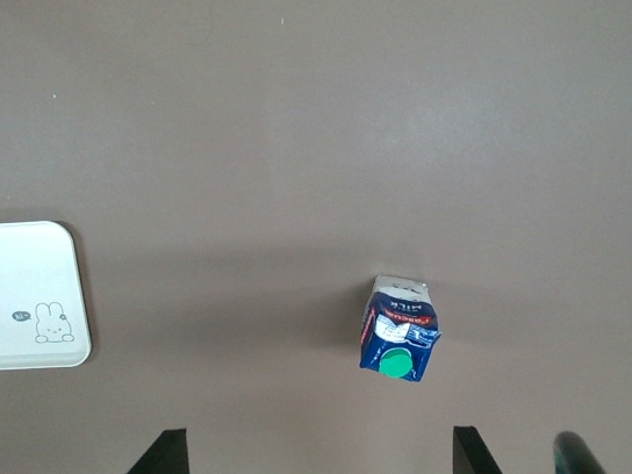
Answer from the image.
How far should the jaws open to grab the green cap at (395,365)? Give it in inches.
1.3 inches.
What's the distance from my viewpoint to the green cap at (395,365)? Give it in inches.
19.2 inches.
